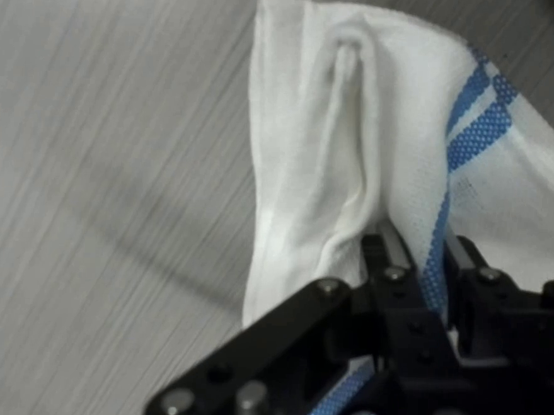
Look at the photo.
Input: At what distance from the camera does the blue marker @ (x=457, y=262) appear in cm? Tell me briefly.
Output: I can't spot any blue marker.
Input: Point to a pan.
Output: I can't see the pan here.
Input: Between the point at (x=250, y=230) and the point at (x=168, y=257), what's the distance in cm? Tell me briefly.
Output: Approximately 3 cm.
